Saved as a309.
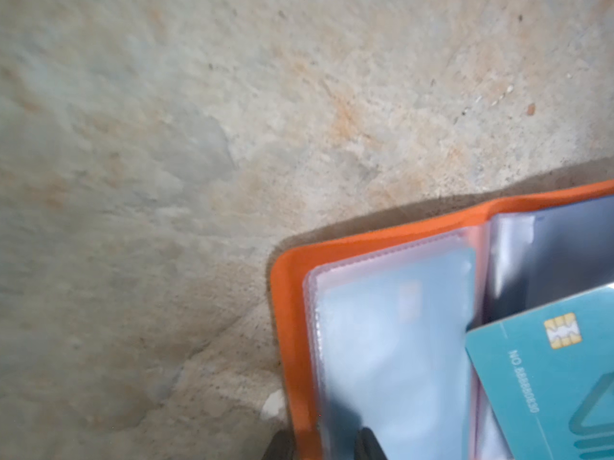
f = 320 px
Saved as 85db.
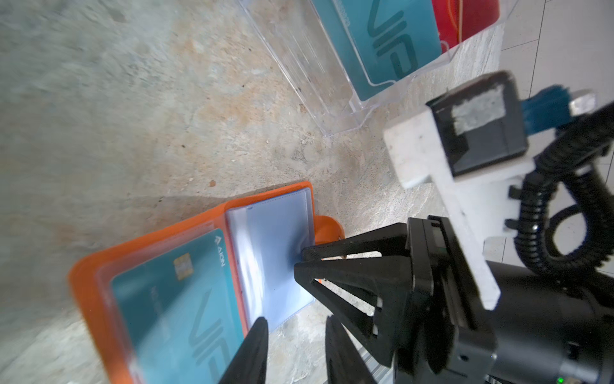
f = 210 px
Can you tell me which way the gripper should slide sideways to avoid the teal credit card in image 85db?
Right.
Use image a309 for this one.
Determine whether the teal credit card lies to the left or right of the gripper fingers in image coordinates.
Right.
